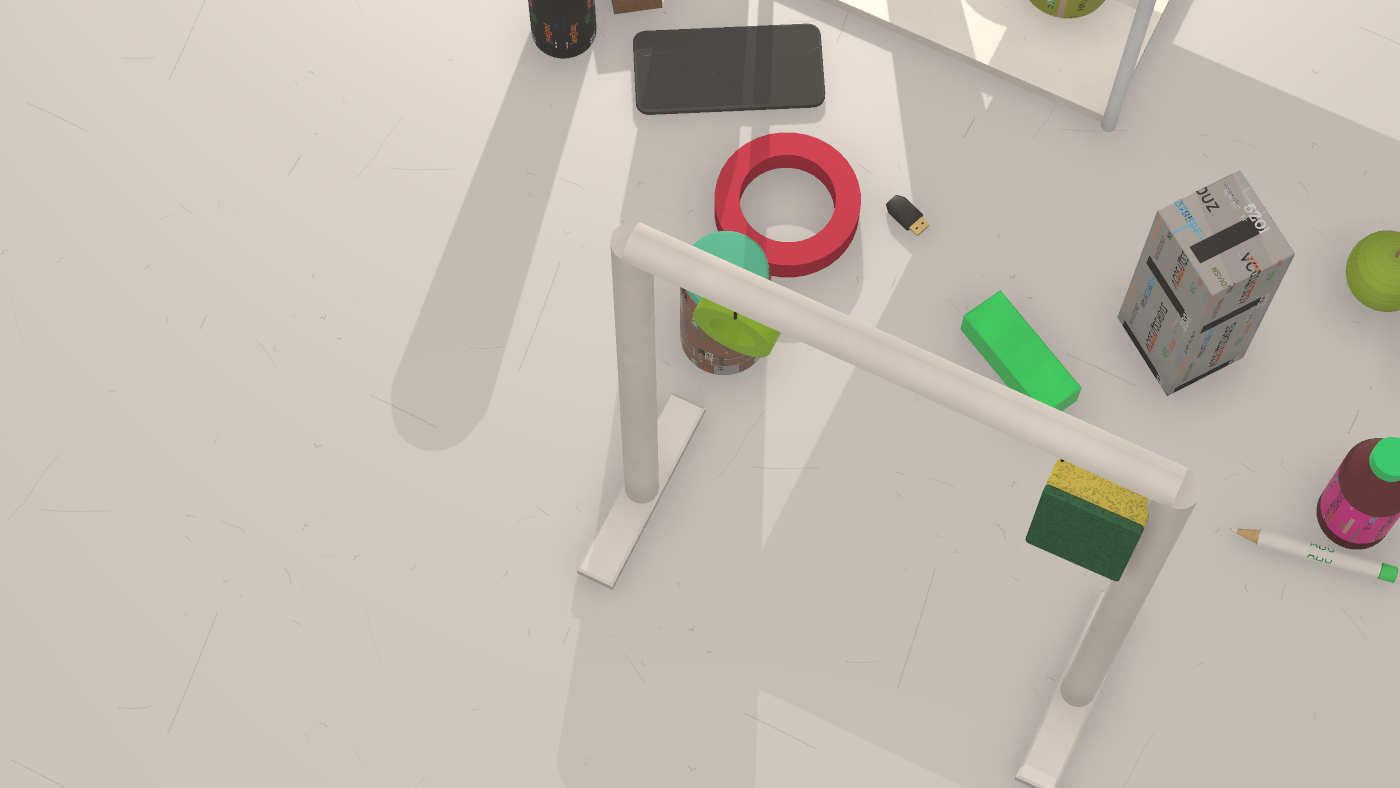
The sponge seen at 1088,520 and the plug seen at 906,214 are 57 centimeters apart.
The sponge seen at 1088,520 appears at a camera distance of 171 centimeters.
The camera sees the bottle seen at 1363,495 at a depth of 205 centimeters.
